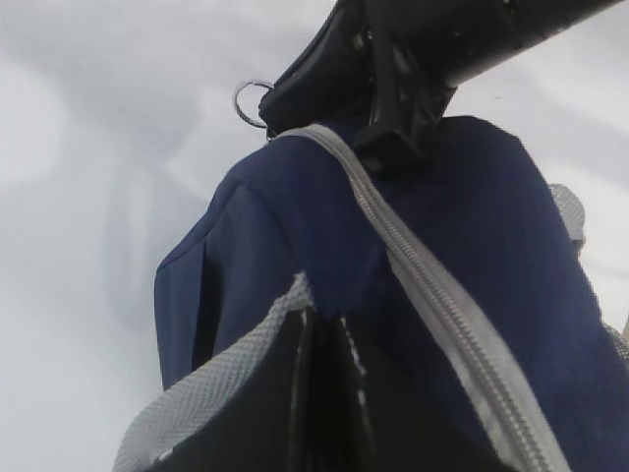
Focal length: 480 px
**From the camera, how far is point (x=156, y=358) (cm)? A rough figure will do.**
approximately 31 cm

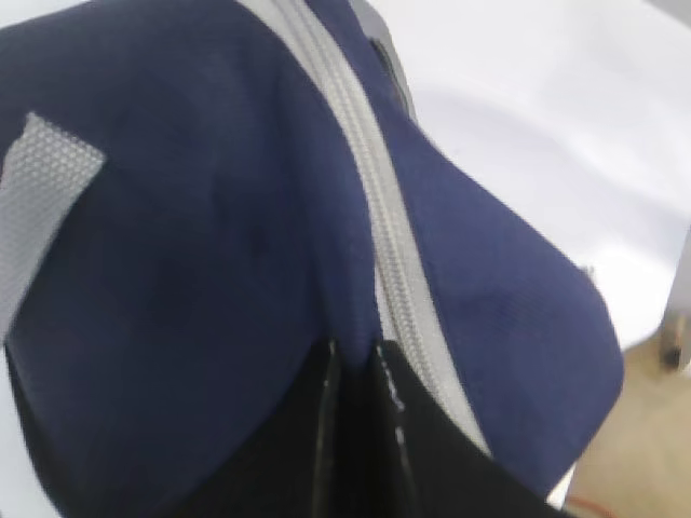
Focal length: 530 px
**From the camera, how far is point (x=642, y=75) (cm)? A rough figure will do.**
approximately 53 cm

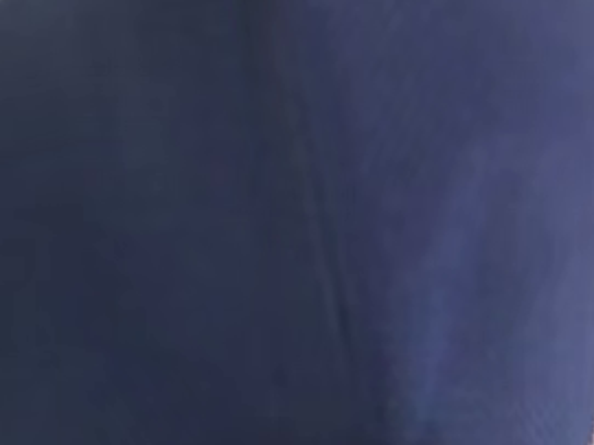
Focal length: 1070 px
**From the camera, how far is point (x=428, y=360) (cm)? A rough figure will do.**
approximately 11 cm

